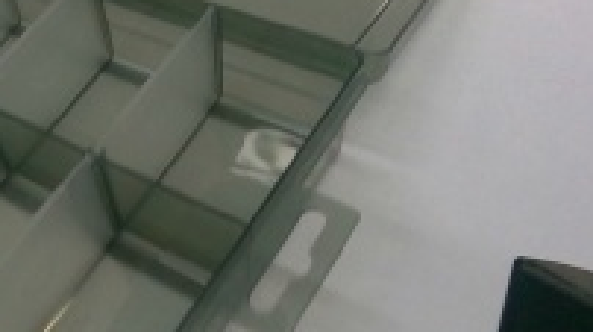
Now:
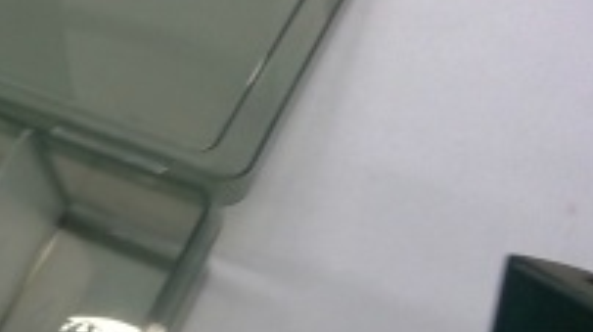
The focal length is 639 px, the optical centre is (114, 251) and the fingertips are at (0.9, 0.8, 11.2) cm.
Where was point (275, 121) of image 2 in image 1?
[408, 25]
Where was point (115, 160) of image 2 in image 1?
[285, 30]
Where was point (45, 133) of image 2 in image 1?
[225, 10]
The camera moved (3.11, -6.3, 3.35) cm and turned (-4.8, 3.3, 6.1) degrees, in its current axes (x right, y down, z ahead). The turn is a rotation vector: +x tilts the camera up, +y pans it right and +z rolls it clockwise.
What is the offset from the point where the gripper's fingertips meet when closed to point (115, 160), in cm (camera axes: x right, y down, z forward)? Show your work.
In image 1: (285, 30)
Lens distortion: small
Corrected for the turn = (285, 30) rotated by (4.8, -3.3, -6.1) degrees = (224, -44)
Parallax in y = -44 - 160 = -204 px
Pixels from centre = -44 - 251 = -295 px
Depth = (focal length * move down - pixels from centre * move ahead) / parallax = (639 * (-6.3) - (-295) * 3.35) / (-204) = (-4025.7 - (-988.25)) / (-204) = -3037.45 / (-204) = 14.9 cm
Right of the camera = (x - centre x) * depth / focal length = (115 - 114) * 14.9 / 639 = 0.0 cm
Down from the camera = (y - centre y) * depth / focal length = (160 - 251) * 14.9 / 639 = -2.1 cm
From the fingertips = (right, down, depth) - fingertips = (0.0, -2.1, 14.9) - (0.9, 0.8, 11.2) = (-0.9, -2.9, 3.7) cm
Would closing now pinch that exact spot? no
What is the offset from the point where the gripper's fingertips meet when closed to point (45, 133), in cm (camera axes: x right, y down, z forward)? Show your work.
In image 1: (225, 10)
Lens distortion: small
Corrected for the turn = (225, 10) rotated by (4.8, -3.3, -6.1) degrees = (161, -60)
Parallax in y = -60 - 133 = -193 px
Pixels from centre = -60 - 251 = -311 px
Depth = (focal length * move down - pixels from centre * move ahead) / parallax = (639 * (-6.3) - (-311) * 3.35) / (-193) = (-4025.7 - (-1041.85)) / (-193) = -2983.85 / (-193) = 15.5 cm
Right of the camera = (x - centre x) * depth / focal length = (45 - 114) * 15.5 / 639 = -1.7 cm
Down from the camera = (y - centre y) * depth / focal length = (133 - 251) * 15.5 / 639 = -2.9 cm
From the fingertips = (right, down, depth) - fingertips = (-1.7, -2.9, 15.5) - (0.9, 0.8, 11.2) = (-2.6, -3.7, 4.3) cm
Would closing now pinch that exact spot? no
